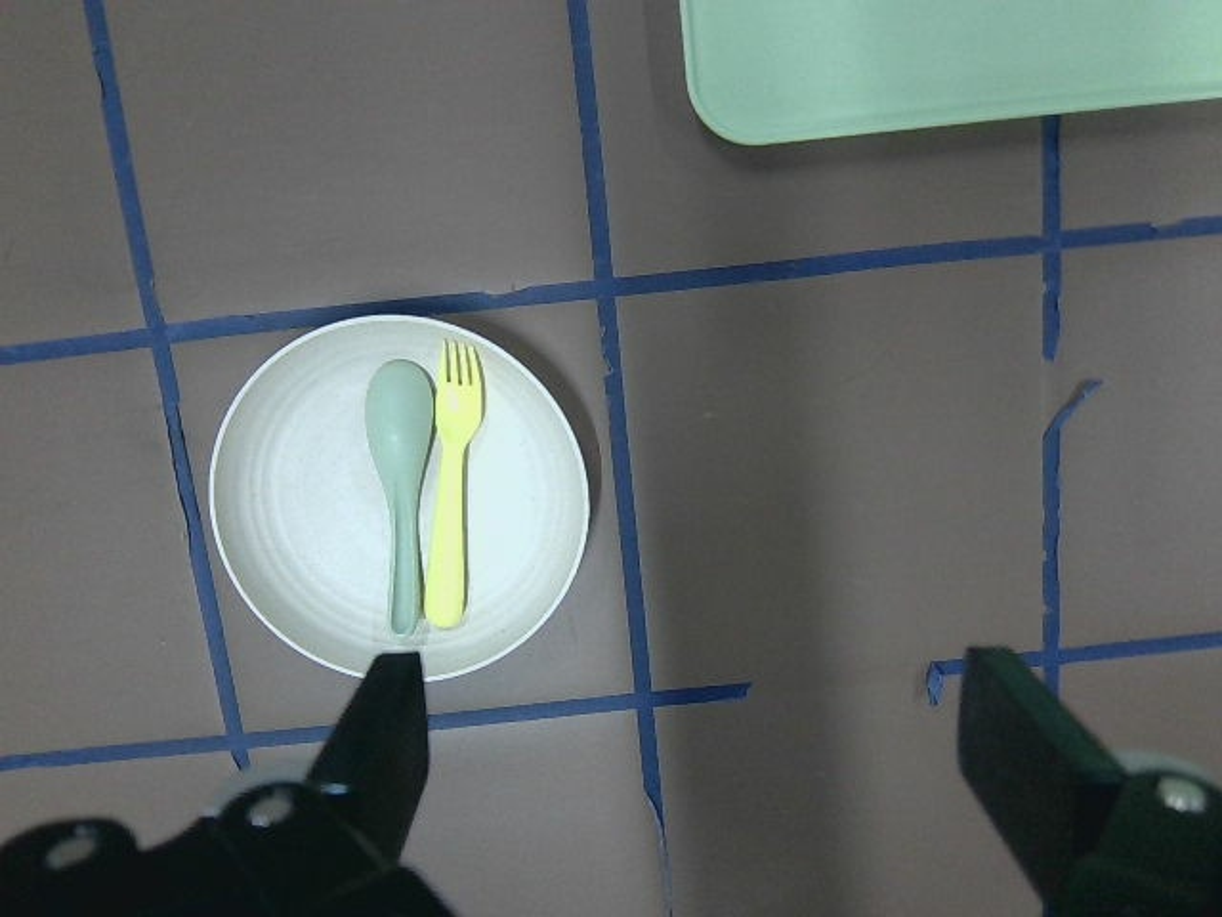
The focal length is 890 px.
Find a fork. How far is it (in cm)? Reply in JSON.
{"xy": [461, 377], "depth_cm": 48.2}
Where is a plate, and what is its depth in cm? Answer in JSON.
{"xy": [294, 488], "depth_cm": 49.9}
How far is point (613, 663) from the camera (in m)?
0.526
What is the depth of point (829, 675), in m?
0.529
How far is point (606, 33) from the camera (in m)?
0.458
